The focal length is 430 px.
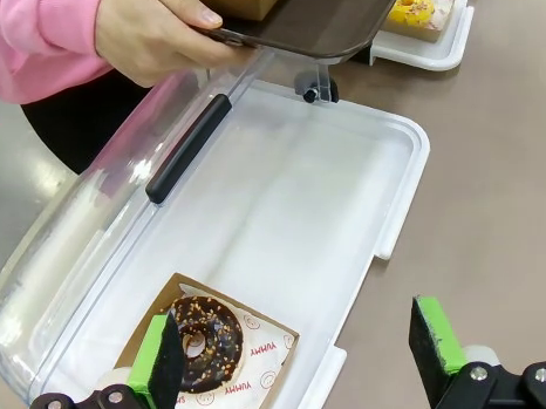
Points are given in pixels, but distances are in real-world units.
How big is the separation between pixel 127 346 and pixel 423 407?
0.292m

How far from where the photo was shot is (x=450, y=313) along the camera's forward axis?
1.271 feet

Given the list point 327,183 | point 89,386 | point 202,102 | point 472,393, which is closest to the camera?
point 472,393

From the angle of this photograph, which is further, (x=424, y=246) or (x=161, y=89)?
(x=424, y=246)

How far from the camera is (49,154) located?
1.860 metres

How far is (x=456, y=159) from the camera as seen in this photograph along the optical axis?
47.6 cm

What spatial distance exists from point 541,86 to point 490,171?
19.8 centimetres

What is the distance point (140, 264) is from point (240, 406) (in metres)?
0.194

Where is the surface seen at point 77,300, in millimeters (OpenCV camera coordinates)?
(-130, 65, 258)

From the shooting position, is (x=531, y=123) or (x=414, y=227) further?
(x=531, y=123)

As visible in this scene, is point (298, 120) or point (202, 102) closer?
point (202, 102)

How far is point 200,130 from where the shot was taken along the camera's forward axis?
0.287 m

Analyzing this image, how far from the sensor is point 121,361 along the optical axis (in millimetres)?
386

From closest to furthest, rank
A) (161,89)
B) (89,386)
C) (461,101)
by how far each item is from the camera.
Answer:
1. (161,89)
2. (89,386)
3. (461,101)

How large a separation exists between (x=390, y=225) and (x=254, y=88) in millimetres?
272

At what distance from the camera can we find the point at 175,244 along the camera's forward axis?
46.8 centimetres

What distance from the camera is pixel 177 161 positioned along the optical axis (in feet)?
0.904

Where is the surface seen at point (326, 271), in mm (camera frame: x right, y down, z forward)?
(54, 68, 427)

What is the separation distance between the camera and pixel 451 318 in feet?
1.263

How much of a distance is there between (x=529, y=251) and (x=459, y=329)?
0.123 metres

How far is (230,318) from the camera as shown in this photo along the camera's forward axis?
38.2 centimetres

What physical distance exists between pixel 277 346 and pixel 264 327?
0.022m

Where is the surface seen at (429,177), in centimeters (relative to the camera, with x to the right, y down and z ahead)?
(18.2, -3.0, 47.0)
